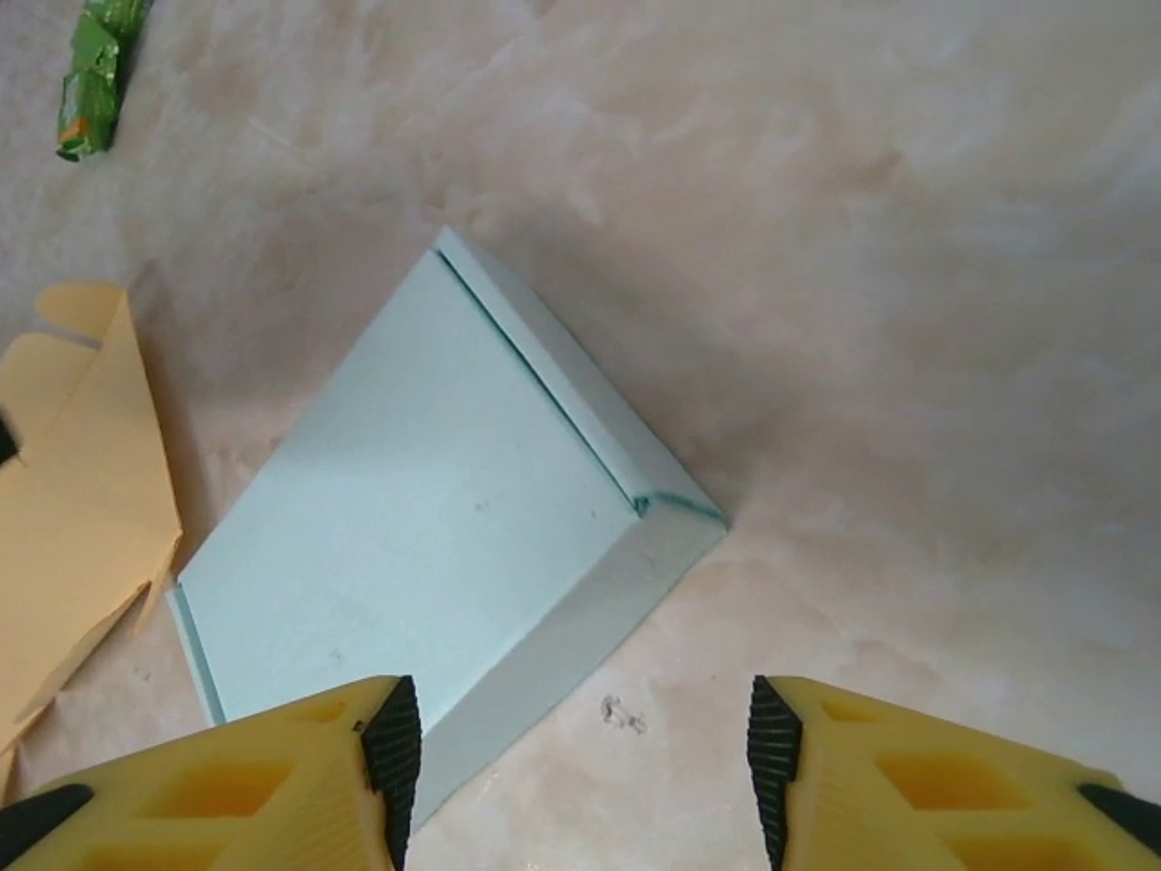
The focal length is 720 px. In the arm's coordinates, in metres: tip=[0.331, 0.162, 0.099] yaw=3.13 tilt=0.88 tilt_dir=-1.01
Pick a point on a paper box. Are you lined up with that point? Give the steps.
Paper box: at (438, 508)
Where the gripper would land, going straight down: (792, 673)
Gap right in the picture ≈ -0.071 m
Gap up in the picture ≈ 0.040 m
Picture right, in the arm's axes = (cos(yaw), sin(yaw)) = (cos(3.13), sin(3.13)) = (-1.000, 0.012)
Picture up, in the arm's axes = (-sin(yaw), cos(yaw)) = (-0.012, -1.000)
Move = gap right · picture right + gap up · picture up = -0.071 · (-1.000, 0.012) + 0.040 · (-0.012, -1.000) = (0.071, -0.041) m
New position = tip + move = (0.331, 0.162) + (0.071, -0.041) = (0.402, 0.121) m
Distance to move = √(0.071² + (-0.041)²) = 0.082 m
Lined up (within 0.02 m)? 0.082 ≥ 0.02, so no
